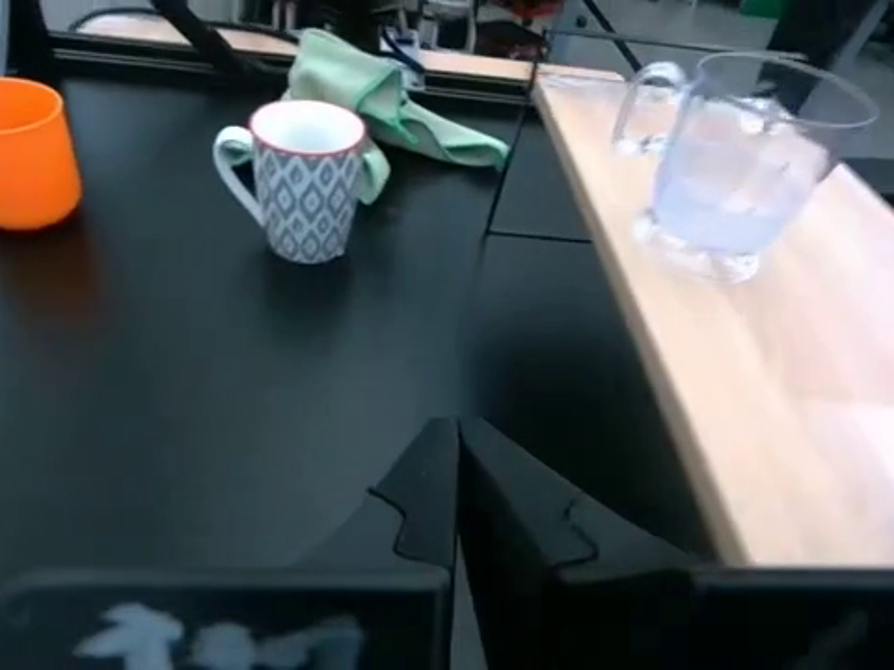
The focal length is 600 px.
What displacement of the cup at pixel (302,138), in camera-frame left/right, up/down and forward/back, would make it coincide with the green cloth at pixel (339,75)?
A. right by 0.015 m, then up by 0.108 m, then forward by 0.141 m
B. right by 0.015 m, then down by 0.108 m, then forward by 0.141 m
Answer: A
Is the cup narrow enough for a 0.2 m grip?
A. Yes
B. No
Answer: A
